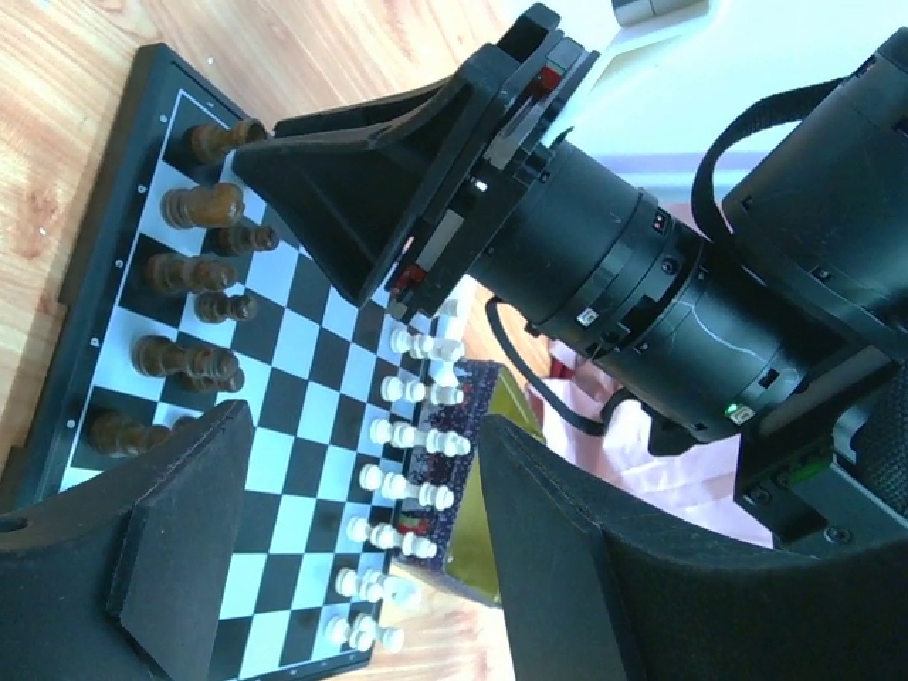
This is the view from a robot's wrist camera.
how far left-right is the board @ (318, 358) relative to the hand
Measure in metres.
left: 0.028 metres

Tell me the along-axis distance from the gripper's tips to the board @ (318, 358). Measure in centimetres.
about 13.5 centimetres

